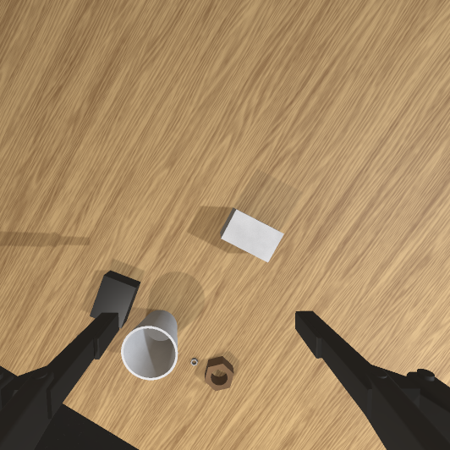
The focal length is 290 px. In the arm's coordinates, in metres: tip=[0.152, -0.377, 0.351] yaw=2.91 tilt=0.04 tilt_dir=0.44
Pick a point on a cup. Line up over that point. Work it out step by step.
Cup: pixel (151, 346)
Spot straight below the gripper: (211, 242)
Offset right in the image ≈ -0.087 m
Offset up in the image ≈ -0.149 m
Image right, in the arm's axes = (cos(yaw), sin(yaw)) = (cos(2.91), sin(2.91)) = (-0.973, 0.230)
Image up, in the arm's axes = (-sin(yaw), cos(yaw)) = (-0.230, -0.973)
Move = offset right × image right + offset up × image up = -0.087 × (-0.973, 0.230) + (-0.149) × (-0.230, -0.973) = (0.119, 0.125) m
New position = tip + move = (0.152, -0.377) + (0.119, 0.125) = (0.271, -0.252) m
Distance to move = √(0.119² + 0.125²) = 0.173 m
Already lined up (within 0.02 m)? 0.173 ≥ 0.02, so no
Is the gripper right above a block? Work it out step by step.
Block: pixel (250, 234)
Spot straight below the gripper: (211, 242)
Offset right in the image ≈ 0.050 m
Offset up in the image ≈ 0.020 m
Image right, in the arm's axes = (cos(yaw), sin(yaw)) = (cos(2.91), sin(2.91)) = (-0.973, 0.230)
Image up, in the arm's axes = (-sin(yaw), cos(yaw)) = (-0.230, -0.973)
Move = offset right × image right + offset up × image up = 0.050 × (-0.973, 0.230) + 0.020 × (-0.230, -0.973) = (-0.053, -0.008) m
New position = tip + move = (0.152, -0.377) + (-0.053, -0.008) = (0.099, -0.385) m
Distance to move = √((-0.053)² + (-0.008)²) = 0.054 m
Lined up (within 0.02 m)? 0.054 ≥ 0.02, so no
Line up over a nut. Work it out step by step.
Nut: pixel (219, 380)
Spot straight below the gripper: (211, 242)
Offset right in the image ≈ 0.012 m
Offset up in the image ≈ -0.207 m
Image right, in the arm's axes = (cos(yaw), sin(yaw)) = (cos(2.91), sin(2.91)) = (-0.973, 0.230)
Image up, in the arm's axes = (-sin(yaw), cos(yaw)) = (-0.230, -0.973)
Move = offset right × image right + offset up × image up = 0.012 × (-0.973, 0.230) + (-0.207) × (-0.230, -0.973) = (0.036, 0.204) m
New position = tip + move = (0.152, -0.377) + (0.036, 0.204) = (0.188, -0.173) m
Distance to move = √(0.036² + 0.204²) = 0.207 m
Already lined up (within 0.02 m)? 0.207 ≥ 0.02, so no
